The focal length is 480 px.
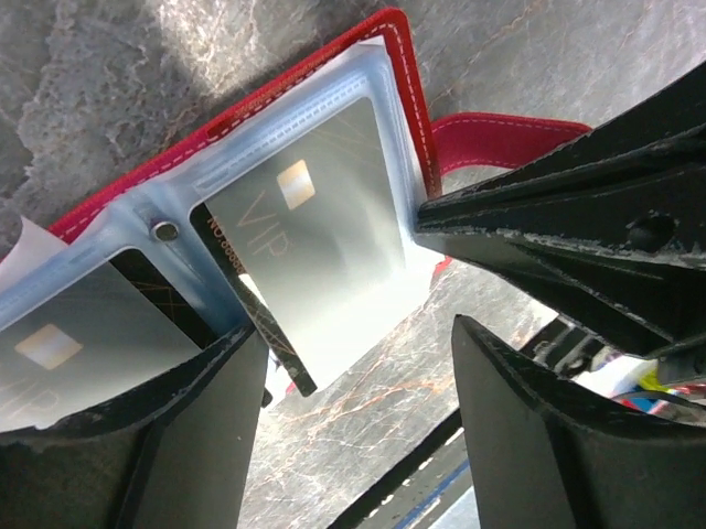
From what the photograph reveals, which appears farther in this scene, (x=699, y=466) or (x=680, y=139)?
(x=680, y=139)

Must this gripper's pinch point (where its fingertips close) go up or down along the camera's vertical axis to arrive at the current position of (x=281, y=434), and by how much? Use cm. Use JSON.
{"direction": "down", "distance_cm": 5.1}

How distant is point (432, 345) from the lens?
23.1cm

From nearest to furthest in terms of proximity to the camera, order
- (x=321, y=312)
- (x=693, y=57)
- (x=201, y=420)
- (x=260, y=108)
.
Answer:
(x=201, y=420) < (x=260, y=108) < (x=321, y=312) < (x=693, y=57)

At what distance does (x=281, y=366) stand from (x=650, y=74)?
0.679 ft

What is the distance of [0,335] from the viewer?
0.320 ft

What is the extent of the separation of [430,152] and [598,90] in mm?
99

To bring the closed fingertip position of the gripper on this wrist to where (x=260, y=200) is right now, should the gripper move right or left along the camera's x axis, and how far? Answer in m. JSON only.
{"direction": "left", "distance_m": 0.024}

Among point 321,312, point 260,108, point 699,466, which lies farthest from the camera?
point 321,312

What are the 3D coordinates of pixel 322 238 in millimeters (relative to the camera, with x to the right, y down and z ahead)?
(-8, -7, 132)

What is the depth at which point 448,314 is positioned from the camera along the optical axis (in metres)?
0.224

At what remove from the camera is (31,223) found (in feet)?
0.324

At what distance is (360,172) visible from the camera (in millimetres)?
129

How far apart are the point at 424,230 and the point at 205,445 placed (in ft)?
0.294

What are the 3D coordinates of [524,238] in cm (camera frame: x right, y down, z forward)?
(4.3, -0.7, 11.9)

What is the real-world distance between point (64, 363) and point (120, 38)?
0.071 meters

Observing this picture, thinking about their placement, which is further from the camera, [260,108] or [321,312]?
[321,312]

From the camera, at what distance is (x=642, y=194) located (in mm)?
96

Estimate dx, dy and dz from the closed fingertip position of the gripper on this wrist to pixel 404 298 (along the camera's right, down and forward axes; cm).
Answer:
(1.7, -0.7, 2.3)

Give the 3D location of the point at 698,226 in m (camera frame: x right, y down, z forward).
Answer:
(0.061, -0.007, 0.083)

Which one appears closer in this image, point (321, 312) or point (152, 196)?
point (152, 196)

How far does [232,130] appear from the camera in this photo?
10.8 cm

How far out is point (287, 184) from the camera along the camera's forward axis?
4.60 inches

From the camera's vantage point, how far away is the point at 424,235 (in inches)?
5.91

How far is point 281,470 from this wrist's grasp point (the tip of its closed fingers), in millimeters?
103

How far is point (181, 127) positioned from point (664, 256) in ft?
0.336

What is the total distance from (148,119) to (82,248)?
3.0 cm
